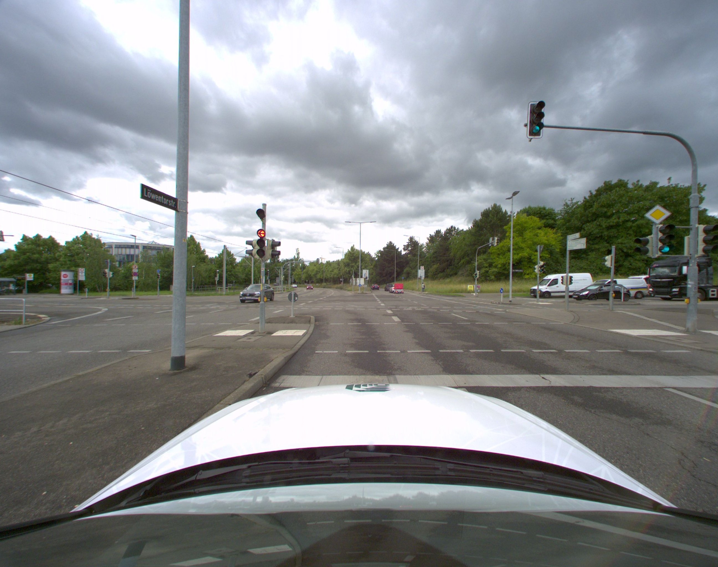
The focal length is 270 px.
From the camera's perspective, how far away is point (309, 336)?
25.0 feet

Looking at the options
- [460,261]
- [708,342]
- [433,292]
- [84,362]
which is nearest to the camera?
[84,362]

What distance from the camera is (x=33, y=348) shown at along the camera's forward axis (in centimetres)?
661

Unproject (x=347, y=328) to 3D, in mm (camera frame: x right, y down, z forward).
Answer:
(-573, 1560, 9119)

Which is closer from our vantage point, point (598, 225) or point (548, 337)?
point (548, 337)

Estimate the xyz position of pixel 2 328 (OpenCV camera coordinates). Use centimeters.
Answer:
(-1303, 165, 968)

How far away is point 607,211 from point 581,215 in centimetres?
343

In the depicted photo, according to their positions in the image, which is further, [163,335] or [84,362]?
[163,335]

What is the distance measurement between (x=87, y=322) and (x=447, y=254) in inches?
2688

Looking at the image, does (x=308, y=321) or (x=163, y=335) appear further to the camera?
(x=308, y=321)

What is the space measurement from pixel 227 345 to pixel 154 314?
1125 centimetres

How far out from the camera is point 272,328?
29.4ft

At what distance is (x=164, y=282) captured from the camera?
2237 inches

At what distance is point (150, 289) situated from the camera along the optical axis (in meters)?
46.8

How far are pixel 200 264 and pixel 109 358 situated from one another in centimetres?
5357

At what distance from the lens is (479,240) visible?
176 ft

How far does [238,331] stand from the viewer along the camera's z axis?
835cm

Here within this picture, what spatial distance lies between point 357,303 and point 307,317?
10739 millimetres

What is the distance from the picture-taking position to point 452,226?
7005 cm

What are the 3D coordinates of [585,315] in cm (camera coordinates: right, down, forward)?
(984, 146, 1193)

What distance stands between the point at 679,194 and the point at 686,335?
51074 mm

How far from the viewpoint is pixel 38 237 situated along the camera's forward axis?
5376 cm

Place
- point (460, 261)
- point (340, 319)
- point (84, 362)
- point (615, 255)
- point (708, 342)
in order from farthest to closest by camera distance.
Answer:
point (460, 261) > point (615, 255) > point (340, 319) > point (708, 342) > point (84, 362)
